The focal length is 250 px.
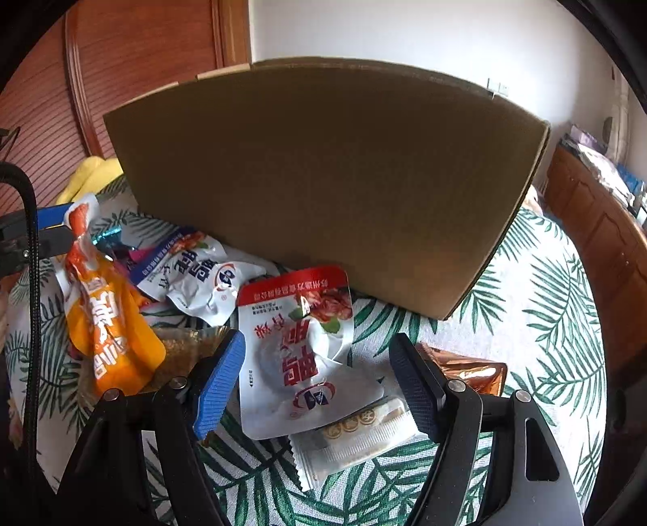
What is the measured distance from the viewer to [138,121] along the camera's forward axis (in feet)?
0.376

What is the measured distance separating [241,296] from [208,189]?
0.069m

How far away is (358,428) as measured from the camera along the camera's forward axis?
8.7cm

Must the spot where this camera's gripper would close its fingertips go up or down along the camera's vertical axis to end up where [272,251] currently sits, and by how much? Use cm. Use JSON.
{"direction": "up", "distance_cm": 4.7}

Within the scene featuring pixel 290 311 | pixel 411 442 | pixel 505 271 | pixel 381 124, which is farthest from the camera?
pixel 505 271

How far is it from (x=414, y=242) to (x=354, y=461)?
0.317 feet

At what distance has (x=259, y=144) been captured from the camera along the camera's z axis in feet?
0.325

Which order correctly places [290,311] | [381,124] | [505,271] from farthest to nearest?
[505,271] → [290,311] → [381,124]

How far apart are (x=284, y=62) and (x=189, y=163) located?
245mm

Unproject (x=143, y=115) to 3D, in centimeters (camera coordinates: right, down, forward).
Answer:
(-11.2, -9.9, 10.9)

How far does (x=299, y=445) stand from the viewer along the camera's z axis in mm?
86

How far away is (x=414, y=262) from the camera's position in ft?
0.369

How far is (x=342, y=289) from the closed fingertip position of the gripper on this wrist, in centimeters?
2.8

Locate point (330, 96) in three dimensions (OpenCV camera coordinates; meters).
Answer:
(0.005, -0.059, 0.071)

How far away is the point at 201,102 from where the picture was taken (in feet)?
0.296

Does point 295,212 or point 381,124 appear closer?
point 381,124

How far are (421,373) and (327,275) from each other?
73 mm

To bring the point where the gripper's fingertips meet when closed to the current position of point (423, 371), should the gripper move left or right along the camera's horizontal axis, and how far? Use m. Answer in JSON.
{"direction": "right", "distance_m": 0.038}

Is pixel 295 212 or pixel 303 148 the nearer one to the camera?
pixel 303 148

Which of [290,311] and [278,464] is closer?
[278,464]

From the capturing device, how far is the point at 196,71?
2.388 feet

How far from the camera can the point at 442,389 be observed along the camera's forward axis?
6.8 cm

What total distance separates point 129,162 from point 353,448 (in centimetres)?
25.7

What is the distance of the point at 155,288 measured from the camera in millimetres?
145

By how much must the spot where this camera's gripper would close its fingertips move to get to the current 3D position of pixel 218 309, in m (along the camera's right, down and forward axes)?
(-0.059, -0.012, 0.007)

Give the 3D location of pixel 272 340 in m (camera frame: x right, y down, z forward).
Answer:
(-0.023, 0.038, 0.125)

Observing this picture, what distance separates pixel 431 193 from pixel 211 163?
0.366 feet
